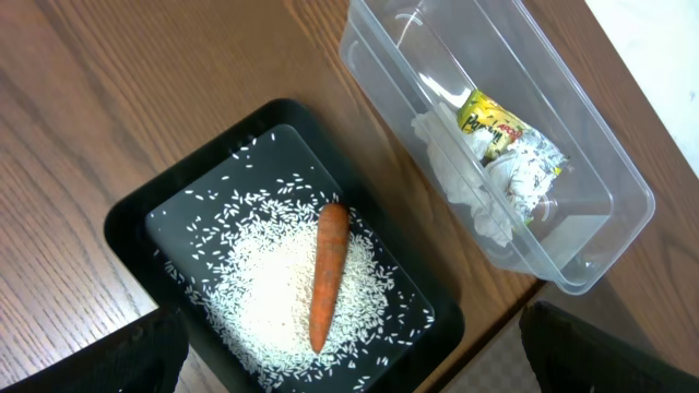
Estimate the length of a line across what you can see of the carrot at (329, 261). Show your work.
Physical size ≈ 12.7 cm
Edges: (322, 347), (335, 203)
Size in pixels = √((335 − 322)² + (347 − 203)²) = 145 px
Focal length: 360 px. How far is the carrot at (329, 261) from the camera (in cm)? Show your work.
Distance = focal length × physical size / size in pixels = 360 × 12.7 / 145 = 31.5 cm
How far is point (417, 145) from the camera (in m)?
0.342
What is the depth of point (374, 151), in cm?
35.9
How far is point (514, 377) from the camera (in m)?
0.369
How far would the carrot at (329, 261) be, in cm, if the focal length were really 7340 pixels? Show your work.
Distance = focal length × physical size / size in pixels = 7340 × 12.7 / 145 = 642.9 cm
